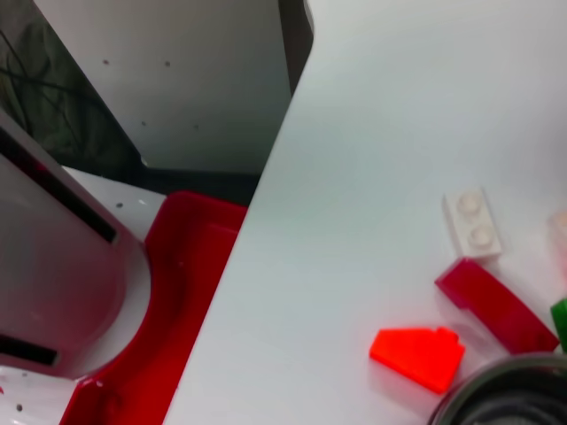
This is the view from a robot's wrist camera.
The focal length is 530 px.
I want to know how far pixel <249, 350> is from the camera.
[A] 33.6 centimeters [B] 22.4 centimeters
[B] 22.4 centimeters

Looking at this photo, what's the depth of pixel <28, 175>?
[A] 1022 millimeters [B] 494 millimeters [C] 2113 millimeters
[B] 494 millimeters

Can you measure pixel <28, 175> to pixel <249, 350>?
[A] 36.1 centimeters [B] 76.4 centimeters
[A] 36.1 centimeters

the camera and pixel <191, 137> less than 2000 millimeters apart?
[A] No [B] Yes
[B] Yes

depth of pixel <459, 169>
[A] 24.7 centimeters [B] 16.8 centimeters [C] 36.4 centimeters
[A] 24.7 centimeters

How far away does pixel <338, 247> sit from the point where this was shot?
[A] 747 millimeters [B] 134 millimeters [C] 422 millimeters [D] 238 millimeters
[D] 238 millimeters

